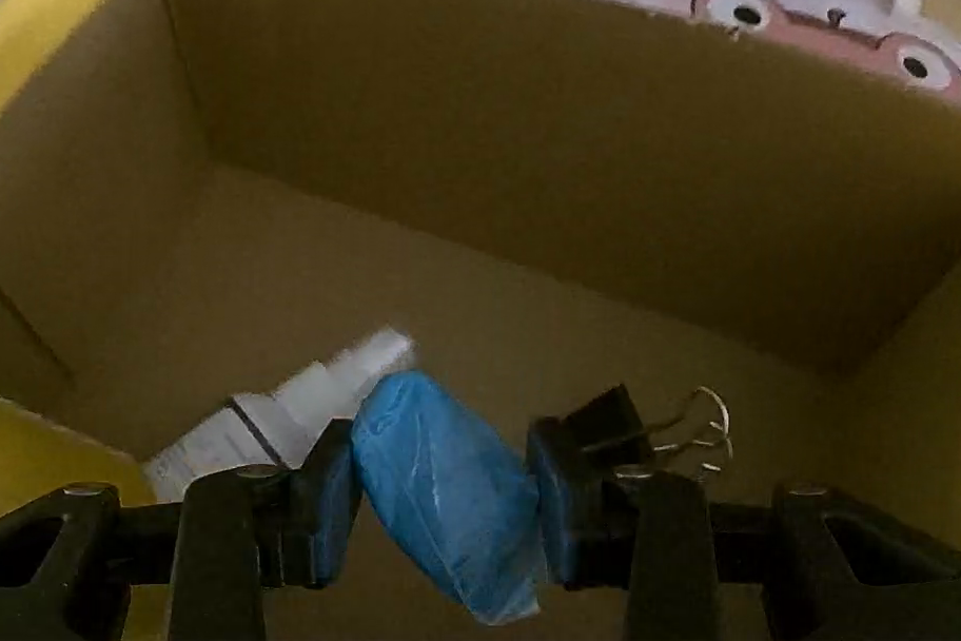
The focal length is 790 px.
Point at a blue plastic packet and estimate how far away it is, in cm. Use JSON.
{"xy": [446, 487], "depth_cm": 12.4}
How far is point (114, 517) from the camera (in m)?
0.087
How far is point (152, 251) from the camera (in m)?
0.254
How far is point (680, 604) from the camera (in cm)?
6.6
